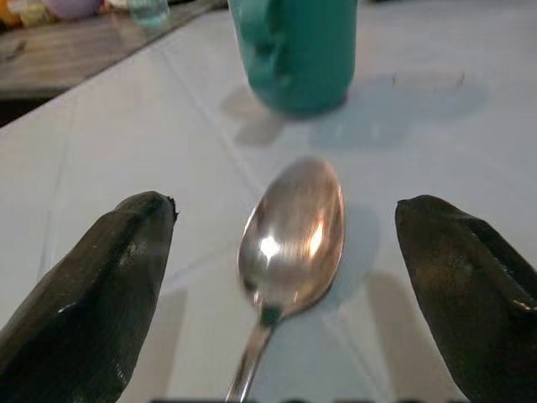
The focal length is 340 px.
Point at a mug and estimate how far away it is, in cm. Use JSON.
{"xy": [297, 44], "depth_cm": 18.0}
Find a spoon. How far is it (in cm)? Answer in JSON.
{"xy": [289, 252], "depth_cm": 11.6}
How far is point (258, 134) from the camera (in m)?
0.21
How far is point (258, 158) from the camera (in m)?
0.19
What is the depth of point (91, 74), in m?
0.42
